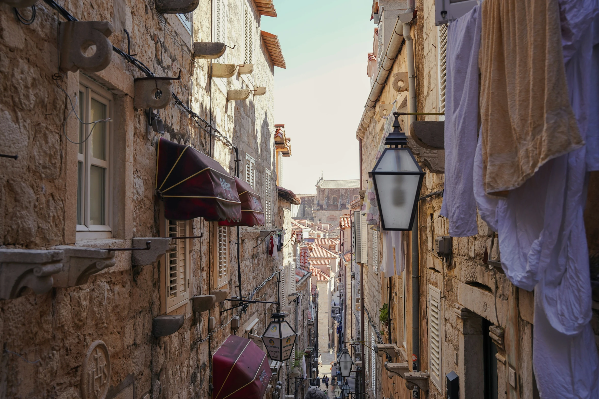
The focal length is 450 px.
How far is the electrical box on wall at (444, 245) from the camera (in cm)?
536.7
